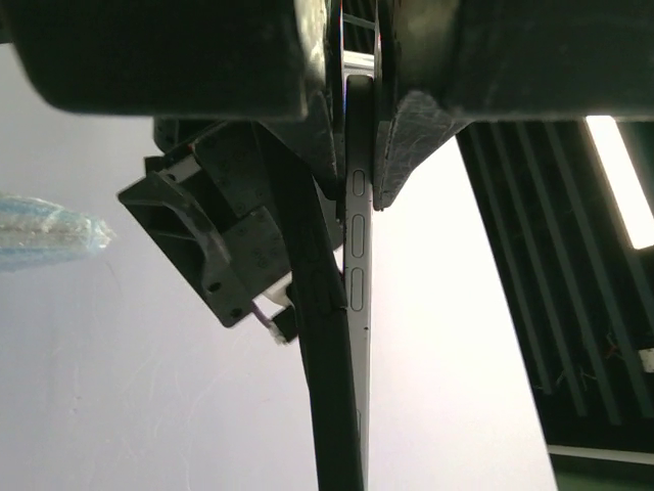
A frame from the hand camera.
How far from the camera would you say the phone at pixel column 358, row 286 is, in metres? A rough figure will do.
Around 0.12 m.
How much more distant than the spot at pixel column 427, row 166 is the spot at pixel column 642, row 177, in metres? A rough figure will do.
Around 0.80 m.
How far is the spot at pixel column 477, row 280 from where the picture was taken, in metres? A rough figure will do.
Around 0.88 m.
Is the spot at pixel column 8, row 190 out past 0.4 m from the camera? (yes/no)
Yes.
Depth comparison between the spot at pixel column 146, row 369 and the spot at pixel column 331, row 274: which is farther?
The spot at pixel column 146, row 369.
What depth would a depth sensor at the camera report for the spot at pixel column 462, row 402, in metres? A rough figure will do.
Around 0.77 m.
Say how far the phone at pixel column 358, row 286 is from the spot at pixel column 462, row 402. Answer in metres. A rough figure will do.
Around 0.74 m.
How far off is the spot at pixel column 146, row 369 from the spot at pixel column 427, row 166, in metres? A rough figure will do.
Around 0.66 m.
